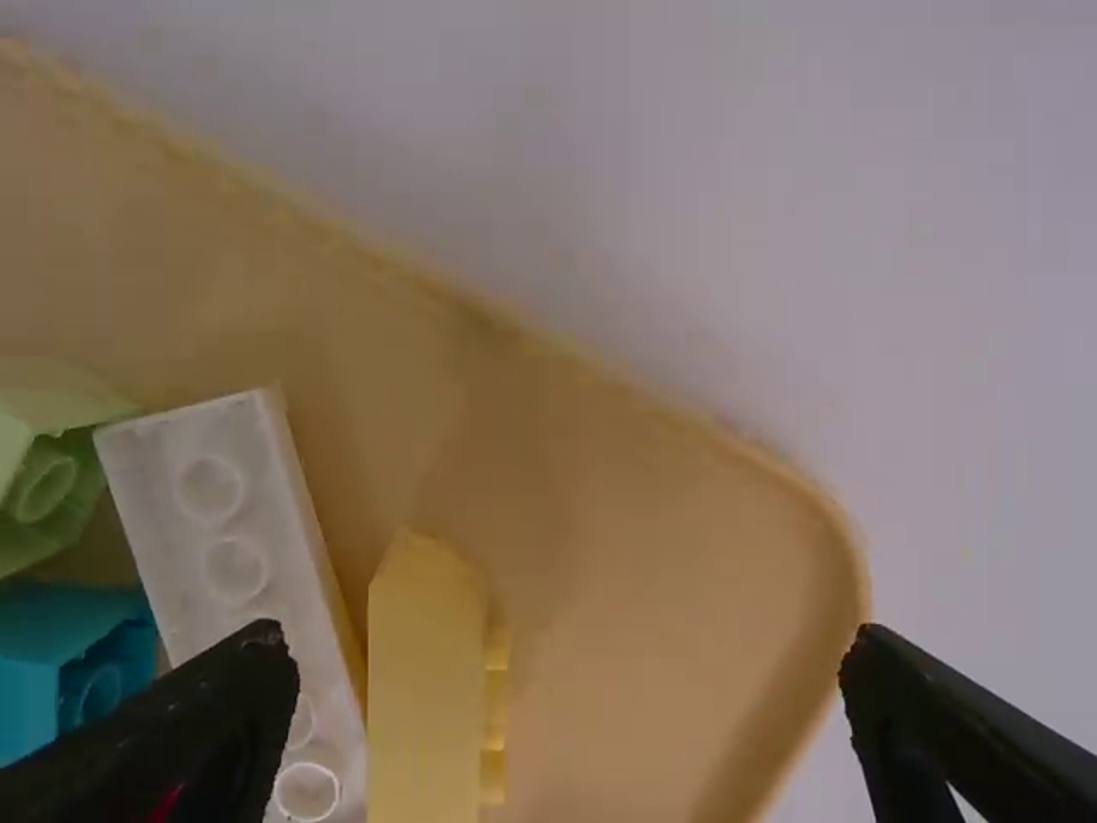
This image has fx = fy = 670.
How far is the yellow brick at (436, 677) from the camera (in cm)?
12.1
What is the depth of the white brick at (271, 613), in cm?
12.1
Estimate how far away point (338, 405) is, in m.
0.137
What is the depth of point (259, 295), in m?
0.133
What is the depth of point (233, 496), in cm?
12.5
